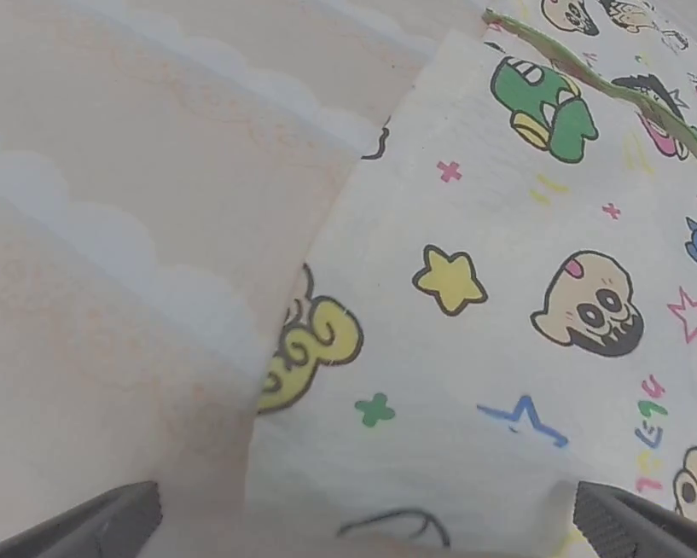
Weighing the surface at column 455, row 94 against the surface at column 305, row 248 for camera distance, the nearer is the surface at column 305, row 248.
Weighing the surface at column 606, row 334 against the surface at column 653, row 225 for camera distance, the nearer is the surface at column 606, row 334.
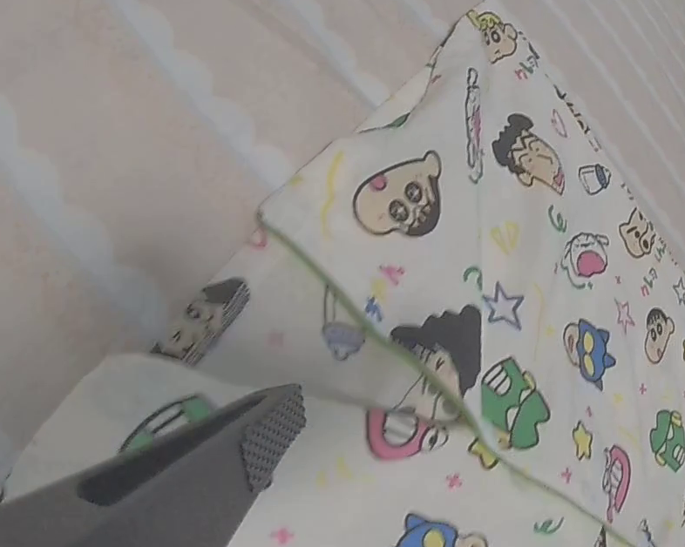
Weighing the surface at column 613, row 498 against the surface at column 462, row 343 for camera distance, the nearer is the surface at column 462, row 343.
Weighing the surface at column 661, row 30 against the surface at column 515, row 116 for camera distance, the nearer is the surface at column 515, row 116.
